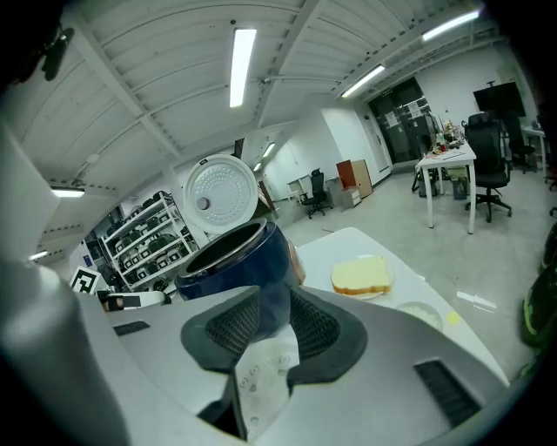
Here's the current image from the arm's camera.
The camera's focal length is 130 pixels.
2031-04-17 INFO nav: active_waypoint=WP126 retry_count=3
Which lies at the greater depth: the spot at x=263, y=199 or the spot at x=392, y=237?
the spot at x=263, y=199
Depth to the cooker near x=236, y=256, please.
0.197 m
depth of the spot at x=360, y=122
2.803 m
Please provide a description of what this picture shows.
A wrist or hand-held gripper camera views a workspace with a dark blue open-lidded pot, a slice of bread on a white table, and desks, chairs and shelving in the background.
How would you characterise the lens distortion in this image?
Strong, fisheye-like distortion
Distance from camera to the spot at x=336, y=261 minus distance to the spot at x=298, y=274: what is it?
0.132 m
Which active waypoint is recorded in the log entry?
The active waypoint recorded is WP126.
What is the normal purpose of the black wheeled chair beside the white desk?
It is normally used for sitting while working at a desk.
